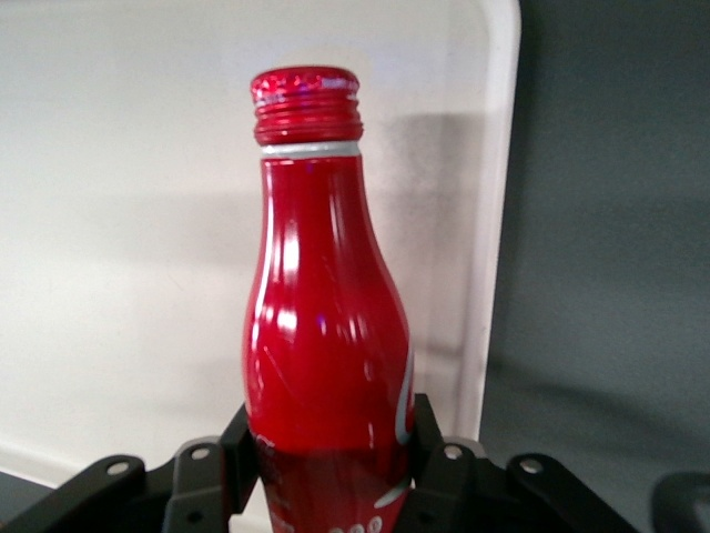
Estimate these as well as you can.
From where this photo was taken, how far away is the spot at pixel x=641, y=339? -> Around 6.2 in.
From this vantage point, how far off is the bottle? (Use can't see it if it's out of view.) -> Roughly 4.3 in from the viewpoint.
